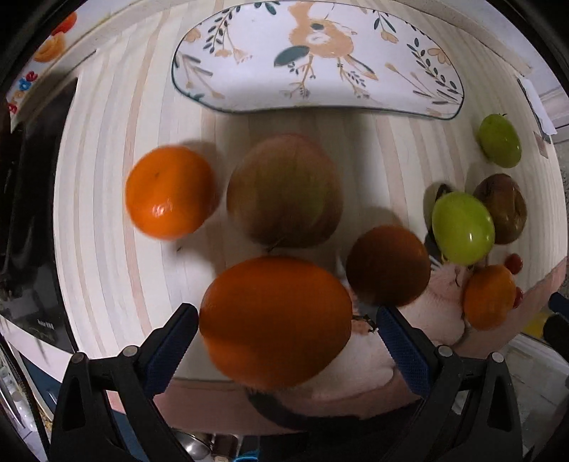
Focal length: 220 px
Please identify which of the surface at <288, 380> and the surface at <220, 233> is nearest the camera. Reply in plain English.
Going with the surface at <288, 380>.
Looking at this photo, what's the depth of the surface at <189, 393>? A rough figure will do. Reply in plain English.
The depth is 17 centimetres.
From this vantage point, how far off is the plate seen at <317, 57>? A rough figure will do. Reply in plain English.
15 centimetres, roughly.
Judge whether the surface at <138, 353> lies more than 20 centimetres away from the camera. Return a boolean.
False
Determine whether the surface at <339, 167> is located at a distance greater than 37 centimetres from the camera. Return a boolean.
False
